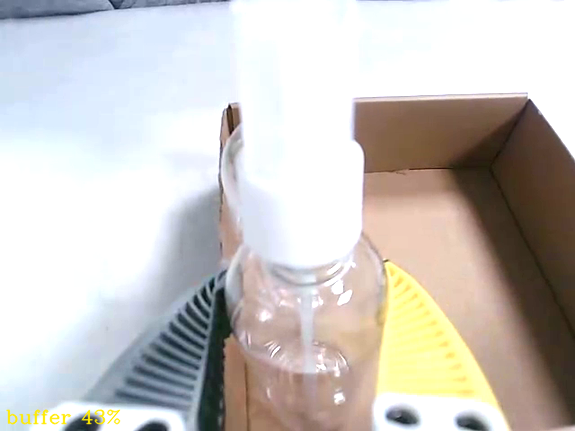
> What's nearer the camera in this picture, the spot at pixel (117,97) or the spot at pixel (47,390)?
spot at pixel (47,390)
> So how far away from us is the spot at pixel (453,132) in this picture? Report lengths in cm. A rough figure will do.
23
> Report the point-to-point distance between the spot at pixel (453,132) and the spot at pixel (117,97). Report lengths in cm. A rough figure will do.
23
